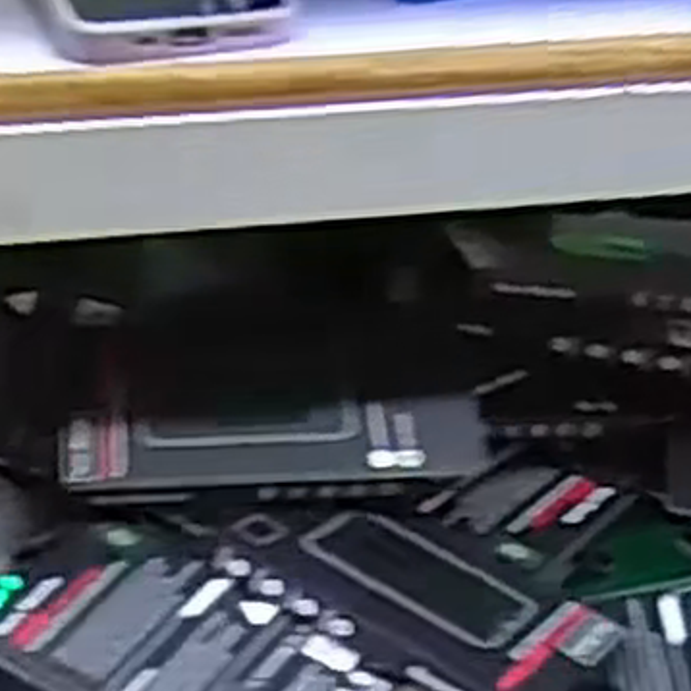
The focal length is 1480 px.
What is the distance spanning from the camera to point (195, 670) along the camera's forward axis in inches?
18.92

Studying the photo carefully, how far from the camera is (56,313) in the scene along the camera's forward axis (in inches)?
23.14

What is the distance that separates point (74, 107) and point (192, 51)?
0.04m

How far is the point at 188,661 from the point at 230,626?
20mm

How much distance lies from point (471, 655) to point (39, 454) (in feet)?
0.60

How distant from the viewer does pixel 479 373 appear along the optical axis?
1.955 ft

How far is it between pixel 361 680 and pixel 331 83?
193 mm

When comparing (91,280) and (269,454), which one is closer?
(269,454)

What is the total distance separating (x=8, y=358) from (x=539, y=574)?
0.725ft

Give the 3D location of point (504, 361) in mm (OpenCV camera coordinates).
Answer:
(64, 7, 598)

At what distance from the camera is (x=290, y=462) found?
0.54 m

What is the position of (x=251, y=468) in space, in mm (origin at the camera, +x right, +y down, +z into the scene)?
(-34, 45, 532)

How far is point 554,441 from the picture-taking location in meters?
0.62

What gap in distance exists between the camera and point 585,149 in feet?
4.62

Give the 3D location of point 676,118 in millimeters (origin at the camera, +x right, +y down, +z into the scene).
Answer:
(303, -207, 1383)

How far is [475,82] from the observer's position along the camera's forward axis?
0.46 m

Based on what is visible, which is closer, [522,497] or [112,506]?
[112,506]

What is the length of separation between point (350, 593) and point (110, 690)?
8.8 centimetres

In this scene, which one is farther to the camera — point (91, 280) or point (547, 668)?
point (91, 280)

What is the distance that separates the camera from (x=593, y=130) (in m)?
1.41

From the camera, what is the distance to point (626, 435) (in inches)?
23.74
